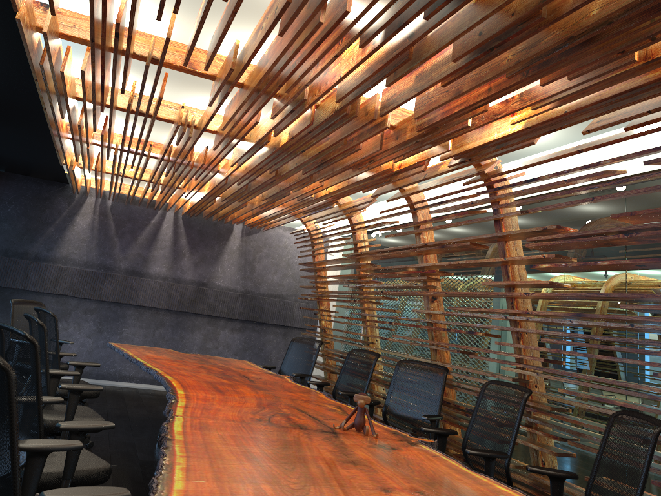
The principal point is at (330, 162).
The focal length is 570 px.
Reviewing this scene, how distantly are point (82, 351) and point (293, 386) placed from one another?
16.7ft

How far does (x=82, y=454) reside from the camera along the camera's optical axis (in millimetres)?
3168

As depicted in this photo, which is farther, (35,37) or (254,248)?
(254,248)

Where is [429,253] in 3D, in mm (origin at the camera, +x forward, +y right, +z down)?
(5888, 1031, 940)

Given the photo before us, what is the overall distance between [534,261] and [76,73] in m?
4.78

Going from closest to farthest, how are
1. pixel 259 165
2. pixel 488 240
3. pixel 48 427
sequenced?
pixel 48 427
pixel 488 240
pixel 259 165

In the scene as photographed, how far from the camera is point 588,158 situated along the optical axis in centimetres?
554

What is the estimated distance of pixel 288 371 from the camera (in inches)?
292

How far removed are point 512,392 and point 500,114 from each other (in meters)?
2.05

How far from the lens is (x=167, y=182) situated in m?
7.31

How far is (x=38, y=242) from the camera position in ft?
30.0

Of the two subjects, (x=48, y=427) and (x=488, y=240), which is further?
(x=488, y=240)

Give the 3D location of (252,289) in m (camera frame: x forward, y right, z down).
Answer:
(10.28, -1.41, 2.30)

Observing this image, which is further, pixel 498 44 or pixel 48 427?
pixel 48 427

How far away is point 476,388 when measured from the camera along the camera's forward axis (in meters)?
4.98

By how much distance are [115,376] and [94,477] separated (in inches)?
271

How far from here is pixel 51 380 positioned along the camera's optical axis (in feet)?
14.5

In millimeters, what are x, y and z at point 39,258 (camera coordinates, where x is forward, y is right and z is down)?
(9102, -4686, 1537)

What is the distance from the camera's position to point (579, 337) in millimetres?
3905

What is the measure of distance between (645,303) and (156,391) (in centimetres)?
749

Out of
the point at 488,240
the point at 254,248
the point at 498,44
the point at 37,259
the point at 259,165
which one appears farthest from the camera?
the point at 254,248

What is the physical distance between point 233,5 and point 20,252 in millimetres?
7882

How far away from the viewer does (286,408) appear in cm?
419
